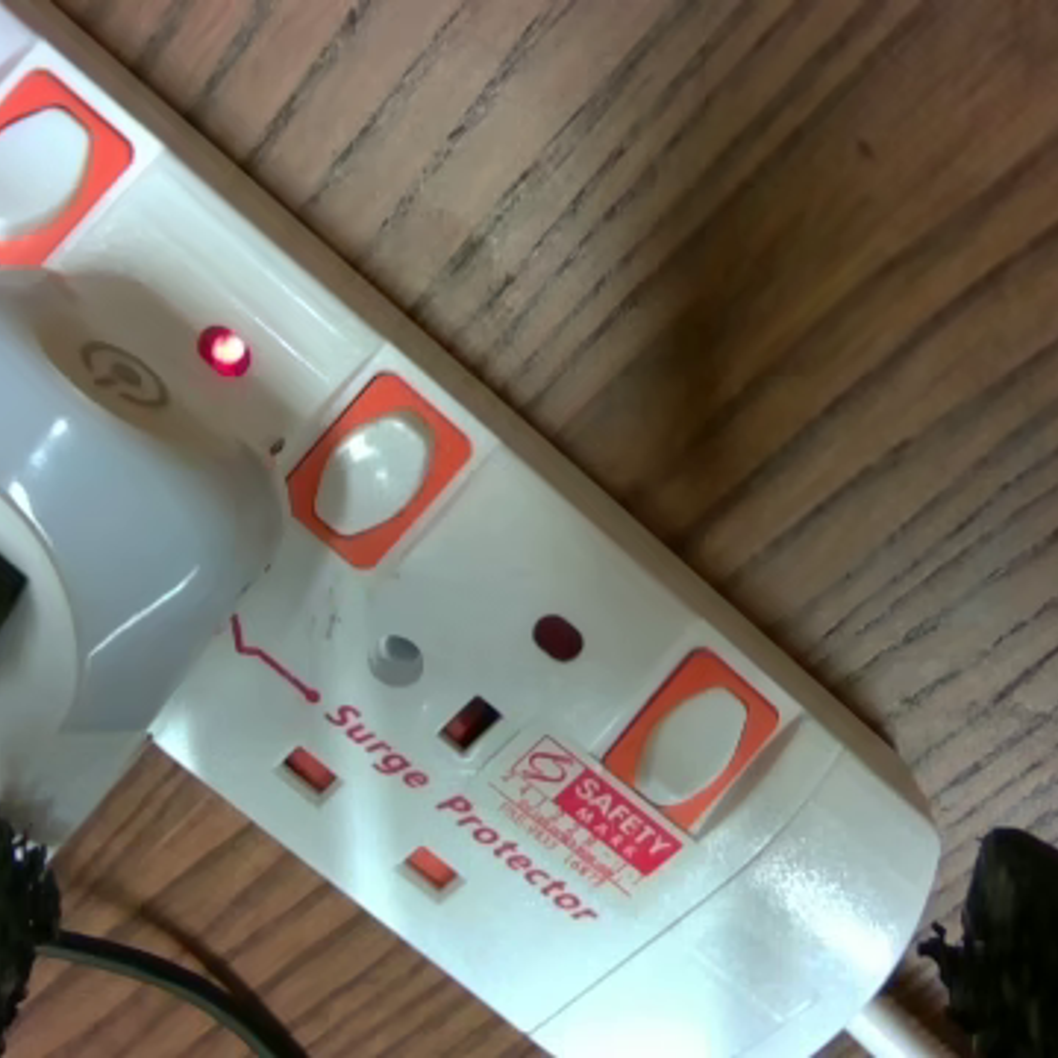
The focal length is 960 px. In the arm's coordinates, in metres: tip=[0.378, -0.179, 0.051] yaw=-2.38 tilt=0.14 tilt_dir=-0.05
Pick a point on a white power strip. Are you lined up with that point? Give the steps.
White power strip: pixel (489, 706)
Going straight down, the gripper lands at: (532, 718)
Offset right in the picture ~ -0.006 m
Offset up in the picture ~ 0.001 m
Picture right, in the arm's axes = (cos(yaw), sin(yaw)) = (cos(-2.38), sin(-2.38)) = (-0.724, -0.690)
Picture up, in the arm's axes = (-sin(yaw), cos(yaw)) = (0.690, -0.724)
Move = offset right * picture right + offset up * picture up = -0.006 * (-0.724, -0.690) + 0.001 * (0.690, -0.724) = (0.005, 0.003) m
New position = tip + move = (0.378, -0.179) + (0.005, 0.003) = (0.383, -0.176) m
Distance to move = sqrt(0.005**2 + 0.003**2) = 0.006 m
Lined up (within 0.02 m)? 0.006 < 0.02, so yes
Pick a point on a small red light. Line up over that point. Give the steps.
Small red light: pixel (218, 342)
Going straight down, the gripper lands at: (532, 718)
Offset right in the picture ~ -0.039 m
Offset up in the picture ~ 0.048 m
Picture right, in the arm's axes = (cos(yaw), sin(yaw)) = (cos(-2.38), sin(-2.38)) = (-0.724, -0.690)
Picture up, in the arm's axes = (-sin(yaw), cos(yaw)) = (0.690, -0.724)
Move = offset right * picture right + offset up * picture up = -0.039 * (-0.724, -0.690) + 0.048 * (0.690, -0.724) = (0.061, -0.008) m
New position = tip + move = (0.378, -0.179) + (0.061, -0.008) = (0.439, -0.187) m
Distance to move = sqrt(0.061**2 + (-0.008)**2) = 0.062 m
Lined up already (within 0.02 m)? 0.062 >= 0.02, so no
